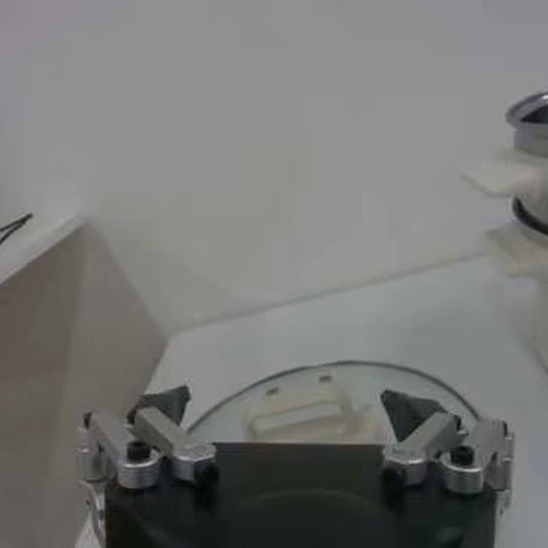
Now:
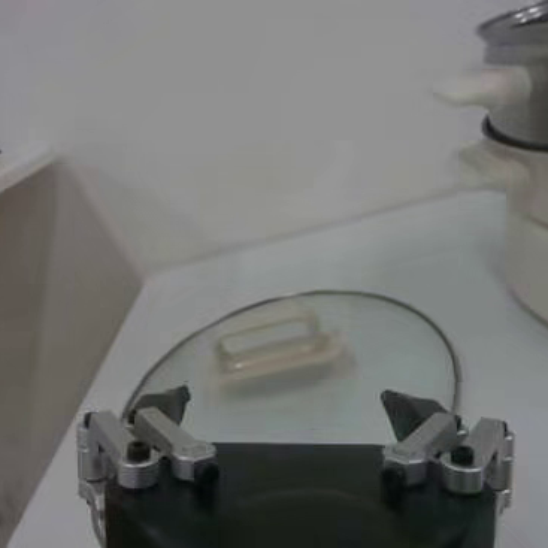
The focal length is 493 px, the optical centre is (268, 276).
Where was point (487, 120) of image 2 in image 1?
[518, 201]
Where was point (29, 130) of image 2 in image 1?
[61, 195]
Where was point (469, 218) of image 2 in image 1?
[497, 285]
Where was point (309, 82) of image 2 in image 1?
[334, 151]
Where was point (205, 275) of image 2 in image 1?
[230, 338]
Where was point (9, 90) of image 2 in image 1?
[44, 157]
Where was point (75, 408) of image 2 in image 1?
hidden
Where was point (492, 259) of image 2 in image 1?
[523, 331]
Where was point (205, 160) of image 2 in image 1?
[231, 224]
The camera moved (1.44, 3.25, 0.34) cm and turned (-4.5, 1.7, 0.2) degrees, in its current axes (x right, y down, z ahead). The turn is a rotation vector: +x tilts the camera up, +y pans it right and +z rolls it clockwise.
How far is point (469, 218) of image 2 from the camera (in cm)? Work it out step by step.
Match in image 1: (497, 285)
Lens distortion: small
Without the rotation = (497, 285) rotated by (4.5, -1.7, -0.2) degrees = (480, 246)
Shift in y = 246 - 218 = 28 px
Pixels from centre = 246 - 276 = -30 px
Depth = (focal length · move down - pixels from centre · move ahead) / shift = (493 · 3.25 - (-30) · 0.34) / 28 = (1602.25 - (-10.2)) / 28 = 1612.45 / 28 = 57.6 cm
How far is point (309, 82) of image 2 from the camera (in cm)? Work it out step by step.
Match in image 1: (334, 151)
Lens distortion: small
Without the rotation = (334, 151) rotated by (4.5, -1.7, -0.2) degrees = (320, 109)
Shift in y = 109 - 82 = 27 px
Pixels from centre = 109 - 276 = -167 px
Depth = (focal length · move down - pixels from centre · move ahead) / shift = (493 · 3.25 - (-167) · 0.34) / 27 = (1602.25 - (-56.78)) / 27 = 1659.03 / 27 = 61.4 cm
